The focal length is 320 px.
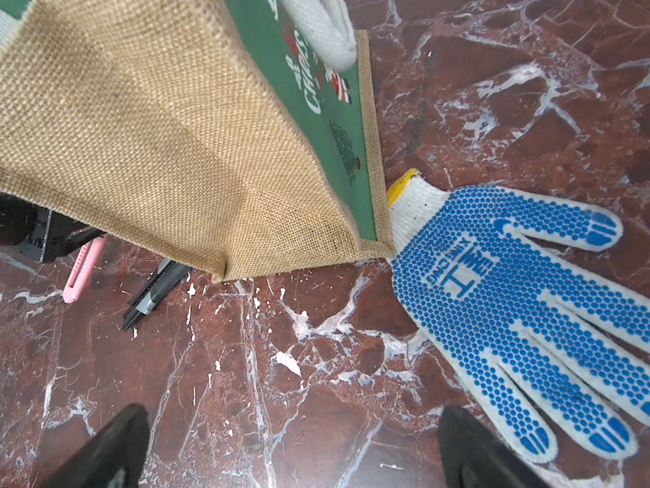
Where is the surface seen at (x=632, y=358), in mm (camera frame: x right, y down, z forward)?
(189, 66, 227)

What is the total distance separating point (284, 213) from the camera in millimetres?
274

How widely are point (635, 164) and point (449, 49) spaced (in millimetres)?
177

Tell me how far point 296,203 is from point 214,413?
0.647ft

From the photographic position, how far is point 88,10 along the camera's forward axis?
0.11 meters

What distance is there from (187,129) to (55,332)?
1.219ft

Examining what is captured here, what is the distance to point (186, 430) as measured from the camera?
300mm

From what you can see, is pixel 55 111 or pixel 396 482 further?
pixel 396 482

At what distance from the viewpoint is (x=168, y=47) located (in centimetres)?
12.3

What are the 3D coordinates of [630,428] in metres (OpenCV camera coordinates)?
(0.179, 0.102, 0.218)

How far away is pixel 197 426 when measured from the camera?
299 mm

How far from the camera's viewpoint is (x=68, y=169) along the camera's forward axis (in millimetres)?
165

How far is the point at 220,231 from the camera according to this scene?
283 mm

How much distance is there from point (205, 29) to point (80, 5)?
0.05 metres

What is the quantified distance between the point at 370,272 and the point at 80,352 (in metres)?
0.35

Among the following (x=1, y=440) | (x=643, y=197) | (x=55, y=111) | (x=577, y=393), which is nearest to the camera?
(x=55, y=111)

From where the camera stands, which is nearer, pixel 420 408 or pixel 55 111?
pixel 55 111

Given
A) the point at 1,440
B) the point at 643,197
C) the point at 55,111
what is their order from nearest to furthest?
the point at 55,111 < the point at 643,197 < the point at 1,440

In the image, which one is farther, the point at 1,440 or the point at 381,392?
the point at 1,440

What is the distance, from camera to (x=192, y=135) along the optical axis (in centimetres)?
19.1

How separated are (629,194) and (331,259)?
0.22 m

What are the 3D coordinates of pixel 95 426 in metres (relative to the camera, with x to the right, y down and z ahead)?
(-0.248, 0.183, 0.330)

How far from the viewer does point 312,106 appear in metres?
0.22
